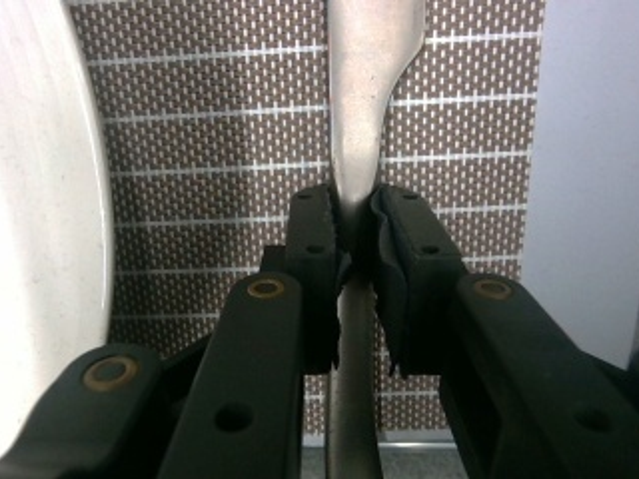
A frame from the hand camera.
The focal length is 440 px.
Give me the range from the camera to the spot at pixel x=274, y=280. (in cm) 7.4
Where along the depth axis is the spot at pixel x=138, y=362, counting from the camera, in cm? 6.2
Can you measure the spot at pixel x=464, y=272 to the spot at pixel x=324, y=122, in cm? 4.7
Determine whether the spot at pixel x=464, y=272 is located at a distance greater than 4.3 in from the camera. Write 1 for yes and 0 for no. 0
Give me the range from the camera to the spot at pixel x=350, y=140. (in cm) 9.4
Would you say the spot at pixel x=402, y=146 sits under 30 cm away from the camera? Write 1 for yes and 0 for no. 1
